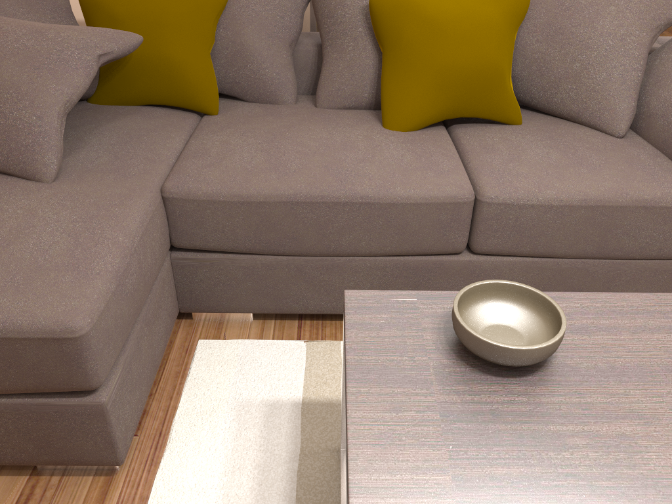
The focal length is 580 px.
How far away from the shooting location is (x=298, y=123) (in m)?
2.20

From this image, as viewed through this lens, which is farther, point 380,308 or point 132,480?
point 132,480

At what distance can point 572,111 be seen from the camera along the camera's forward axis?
2.21 m

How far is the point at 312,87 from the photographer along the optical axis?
2629mm

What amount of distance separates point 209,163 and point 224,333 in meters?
0.60

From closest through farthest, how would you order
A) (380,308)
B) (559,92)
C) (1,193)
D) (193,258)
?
1. (380,308)
2. (1,193)
3. (193,258)
4. (559,92)

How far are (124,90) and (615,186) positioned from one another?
6.06ft

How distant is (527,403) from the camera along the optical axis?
3.48ft

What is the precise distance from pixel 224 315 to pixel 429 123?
105 centimetres

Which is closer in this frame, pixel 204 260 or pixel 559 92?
pixel 204 260

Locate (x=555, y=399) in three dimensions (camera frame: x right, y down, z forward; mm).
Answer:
(403, 272, 1070)

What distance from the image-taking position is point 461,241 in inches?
75.2

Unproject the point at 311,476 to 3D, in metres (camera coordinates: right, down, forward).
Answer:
(-0.07, 0.60, 1.56)

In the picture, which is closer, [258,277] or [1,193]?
[1,193]

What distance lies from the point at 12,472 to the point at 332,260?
3.60ft

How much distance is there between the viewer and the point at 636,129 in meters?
2.14

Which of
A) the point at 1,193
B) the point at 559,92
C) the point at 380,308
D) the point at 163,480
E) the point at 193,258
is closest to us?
the point at 380,308

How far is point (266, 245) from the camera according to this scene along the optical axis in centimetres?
191

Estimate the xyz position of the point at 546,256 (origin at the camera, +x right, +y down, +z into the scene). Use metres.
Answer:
(0.70, 0.01, 1.94)

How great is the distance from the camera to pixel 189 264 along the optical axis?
1.96 meters

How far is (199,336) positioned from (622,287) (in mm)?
1480

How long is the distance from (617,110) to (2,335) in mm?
2048

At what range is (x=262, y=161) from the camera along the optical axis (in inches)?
76.0
